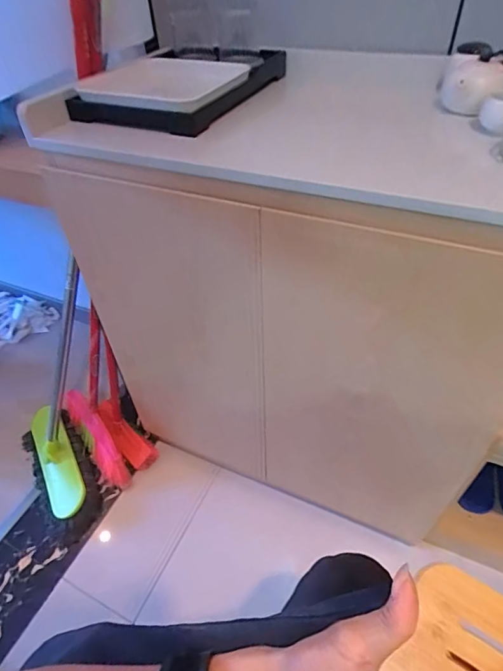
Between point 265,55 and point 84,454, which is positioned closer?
point 265,55

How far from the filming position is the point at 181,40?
0.785 m

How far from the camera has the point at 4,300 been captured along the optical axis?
1.512m

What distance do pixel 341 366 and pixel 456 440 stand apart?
23.4 cm

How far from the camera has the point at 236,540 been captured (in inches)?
42.20

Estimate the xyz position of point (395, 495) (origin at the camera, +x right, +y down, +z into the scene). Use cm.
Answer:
(27.0, 29.8, 76.8)

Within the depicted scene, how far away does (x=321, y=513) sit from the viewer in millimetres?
1060

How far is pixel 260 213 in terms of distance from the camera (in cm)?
51.5

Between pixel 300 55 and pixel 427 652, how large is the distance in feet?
2.746

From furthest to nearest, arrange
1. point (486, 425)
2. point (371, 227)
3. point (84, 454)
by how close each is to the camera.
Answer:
point (84, 454), point (486, 425), point (371, 227)

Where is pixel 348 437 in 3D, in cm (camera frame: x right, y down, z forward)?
(17.3, 18.2, 73.4)

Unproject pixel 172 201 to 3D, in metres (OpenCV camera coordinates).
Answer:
(-0.107, -0.182, 0.558)

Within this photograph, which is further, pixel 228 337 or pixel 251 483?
pixel 251 483

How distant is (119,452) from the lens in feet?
3.569

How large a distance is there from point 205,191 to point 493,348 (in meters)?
0.424

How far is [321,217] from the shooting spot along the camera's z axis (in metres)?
0.488

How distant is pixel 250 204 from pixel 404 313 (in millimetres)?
236

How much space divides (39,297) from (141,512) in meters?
0.897

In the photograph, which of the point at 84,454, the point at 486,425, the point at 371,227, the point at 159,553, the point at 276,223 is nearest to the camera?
the point at 371,227

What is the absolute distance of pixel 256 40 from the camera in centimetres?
76.7

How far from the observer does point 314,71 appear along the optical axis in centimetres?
74.7

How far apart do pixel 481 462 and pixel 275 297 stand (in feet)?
1.426

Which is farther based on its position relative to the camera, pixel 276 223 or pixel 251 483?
pixel 251 483
